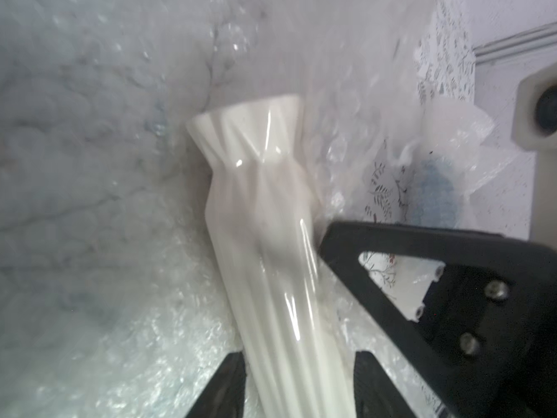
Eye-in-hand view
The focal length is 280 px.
Input: Report the depth value at pixel (317, 255).
1. 12.4 centimetres
2. 21.7 centimetres
3. 7.1 centimetres
4. 4.1 centimetres
Output: 1
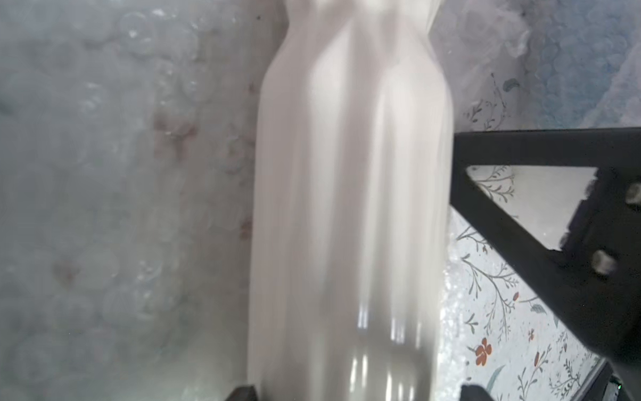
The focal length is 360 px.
Input: Report the depth value at pixel (391, 392).
1. 8.6 centimetres
2. 5.1 centimetres
3. 3.0 centimetres
Output: 1
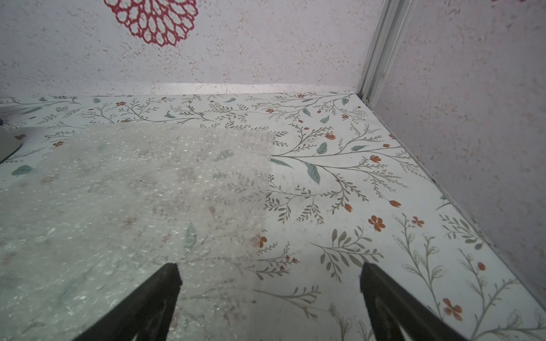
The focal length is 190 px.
Input: Report the depth value at pixel (182, 16).
1. 22.8 centimetres
2. 37.6 centimetres
3. 62.1 centimetres
4. 13.8 centimetres
Output: 2
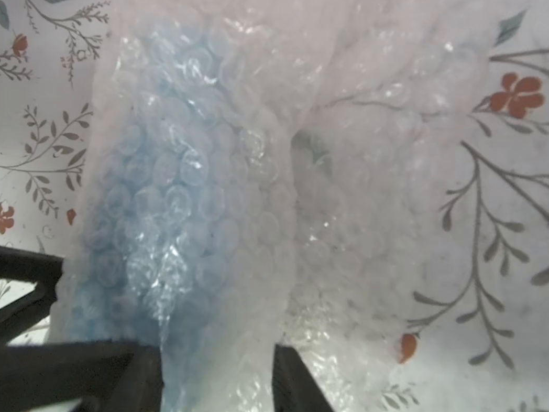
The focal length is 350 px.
Input: Report the depth value at pixel (497, 152).
1. 21.0 centimetres
2. 14.1 centimetres
Output: 2
